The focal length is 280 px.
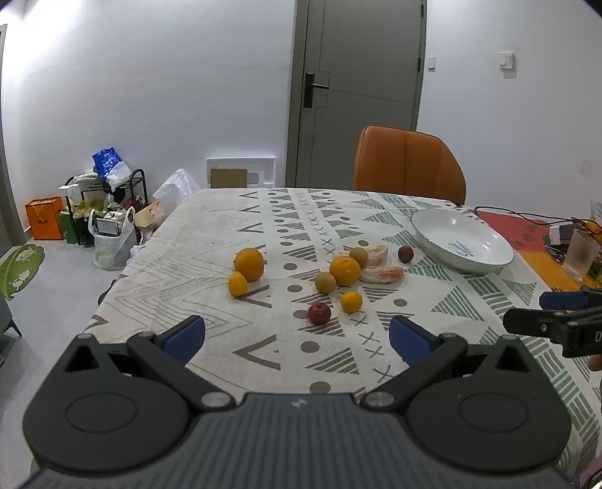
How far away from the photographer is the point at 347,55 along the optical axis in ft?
4.767

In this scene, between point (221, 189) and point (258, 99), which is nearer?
point (221, 189)

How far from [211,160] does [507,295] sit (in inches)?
69.28

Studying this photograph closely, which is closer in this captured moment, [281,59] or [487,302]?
[487,302]

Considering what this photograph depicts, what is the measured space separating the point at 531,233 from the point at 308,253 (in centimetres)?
68.8

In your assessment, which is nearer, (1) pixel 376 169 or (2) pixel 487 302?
(2) pixel 487 302

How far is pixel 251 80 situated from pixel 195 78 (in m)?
0.369

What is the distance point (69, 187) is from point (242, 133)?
4.227ft

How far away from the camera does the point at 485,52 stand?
89.0 cm

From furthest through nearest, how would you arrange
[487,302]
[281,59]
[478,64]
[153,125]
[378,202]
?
[153,125] > [281,59] > [478,64] > [378,202] > [487,302]

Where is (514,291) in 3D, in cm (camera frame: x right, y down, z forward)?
(35.6, 6.6, 35.6)

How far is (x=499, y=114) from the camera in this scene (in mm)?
940

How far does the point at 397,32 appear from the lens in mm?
1367

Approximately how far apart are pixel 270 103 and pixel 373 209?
53.71 inches

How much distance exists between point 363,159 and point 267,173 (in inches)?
42.59

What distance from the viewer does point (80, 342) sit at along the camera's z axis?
0.069m

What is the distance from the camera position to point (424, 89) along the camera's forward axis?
1537 millimetres

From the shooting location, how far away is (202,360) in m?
0.234

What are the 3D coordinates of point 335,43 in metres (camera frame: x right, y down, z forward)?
(0.236, -1.319, 1.410)

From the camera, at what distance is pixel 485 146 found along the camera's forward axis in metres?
1.088

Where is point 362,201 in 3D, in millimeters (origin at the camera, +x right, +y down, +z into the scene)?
(147, -115, 622)

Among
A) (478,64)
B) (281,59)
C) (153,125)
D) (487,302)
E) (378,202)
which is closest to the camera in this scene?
(487,302)

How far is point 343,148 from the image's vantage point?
1.778 meters
